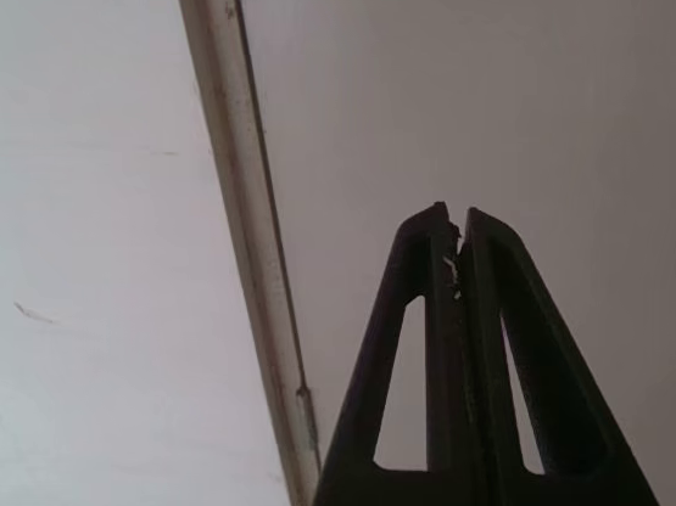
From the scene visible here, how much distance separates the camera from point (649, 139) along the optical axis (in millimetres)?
603

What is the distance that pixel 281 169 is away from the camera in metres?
0.679

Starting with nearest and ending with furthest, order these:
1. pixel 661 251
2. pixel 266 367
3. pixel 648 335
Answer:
pixel 661 251 < pixel 648 335 < pixel 266 367

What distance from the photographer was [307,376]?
0.852 metres

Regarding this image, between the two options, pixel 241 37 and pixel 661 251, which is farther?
pixel 661 251

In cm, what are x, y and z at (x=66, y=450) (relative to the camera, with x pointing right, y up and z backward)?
(-31.9, -23.5, -95.9)

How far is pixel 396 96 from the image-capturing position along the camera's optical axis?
2.021 feet

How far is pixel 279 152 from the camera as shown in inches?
26.32

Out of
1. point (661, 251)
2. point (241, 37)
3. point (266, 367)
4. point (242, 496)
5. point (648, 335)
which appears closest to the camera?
point (241, 37)

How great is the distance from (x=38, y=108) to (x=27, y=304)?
0.235m

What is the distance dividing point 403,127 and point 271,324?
269 mm

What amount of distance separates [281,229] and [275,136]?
9.7 cm

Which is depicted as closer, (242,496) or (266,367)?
(266,367)

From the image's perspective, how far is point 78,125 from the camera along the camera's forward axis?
0.645 m

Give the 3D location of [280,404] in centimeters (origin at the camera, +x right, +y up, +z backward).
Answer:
(-6.0, -16.5, -86.8)

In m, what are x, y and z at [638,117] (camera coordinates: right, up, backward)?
(0.230, 0.104, -0.594)

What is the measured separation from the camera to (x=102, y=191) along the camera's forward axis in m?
0.685

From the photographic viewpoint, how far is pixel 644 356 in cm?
75.6

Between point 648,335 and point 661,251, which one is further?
point 648,335

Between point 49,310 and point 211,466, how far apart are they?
0.277 meters

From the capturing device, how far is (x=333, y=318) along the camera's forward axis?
2.588 ft

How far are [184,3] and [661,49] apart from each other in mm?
340

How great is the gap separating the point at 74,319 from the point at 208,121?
0.286 m
